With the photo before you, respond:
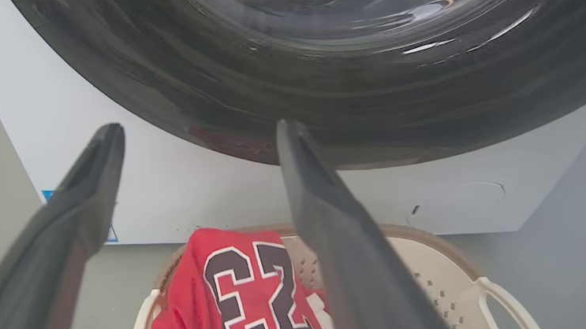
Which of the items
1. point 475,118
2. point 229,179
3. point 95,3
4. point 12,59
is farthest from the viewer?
point 229,179

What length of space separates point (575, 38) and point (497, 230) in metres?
0.334

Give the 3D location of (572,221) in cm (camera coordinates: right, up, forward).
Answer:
(40.2, -8.0, 64.8)

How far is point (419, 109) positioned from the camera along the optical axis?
0.336 m

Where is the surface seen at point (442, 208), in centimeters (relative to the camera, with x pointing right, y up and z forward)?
(17.8, -5.1, 52.2)

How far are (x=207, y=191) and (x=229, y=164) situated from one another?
53 mm

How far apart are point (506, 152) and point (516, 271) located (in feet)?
0.677

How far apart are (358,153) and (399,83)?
2.84 inches

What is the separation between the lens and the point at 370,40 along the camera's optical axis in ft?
1.081

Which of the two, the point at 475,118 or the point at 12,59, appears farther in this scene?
the point at 475,118

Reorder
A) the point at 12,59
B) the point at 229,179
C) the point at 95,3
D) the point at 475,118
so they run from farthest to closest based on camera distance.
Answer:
the point at 229,179 → the point at 475,118 → the point at 12,59 → the point at 95,3

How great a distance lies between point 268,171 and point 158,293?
0.163m

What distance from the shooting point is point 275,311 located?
30.3 centimetres

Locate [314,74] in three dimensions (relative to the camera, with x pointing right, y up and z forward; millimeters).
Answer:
(17, 73, 316)

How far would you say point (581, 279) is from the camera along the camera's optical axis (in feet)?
1.907

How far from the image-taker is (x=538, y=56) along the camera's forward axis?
1.031ft

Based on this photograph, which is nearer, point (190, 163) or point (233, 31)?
point (233, 31)

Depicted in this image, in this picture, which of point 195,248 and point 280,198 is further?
point 280,198

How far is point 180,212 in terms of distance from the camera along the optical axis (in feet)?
1.509

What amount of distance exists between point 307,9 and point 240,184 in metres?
0.203

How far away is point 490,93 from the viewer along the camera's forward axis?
0.331 metres

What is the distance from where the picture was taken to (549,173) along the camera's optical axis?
1.639 feet

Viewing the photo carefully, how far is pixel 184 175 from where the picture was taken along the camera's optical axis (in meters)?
0.413
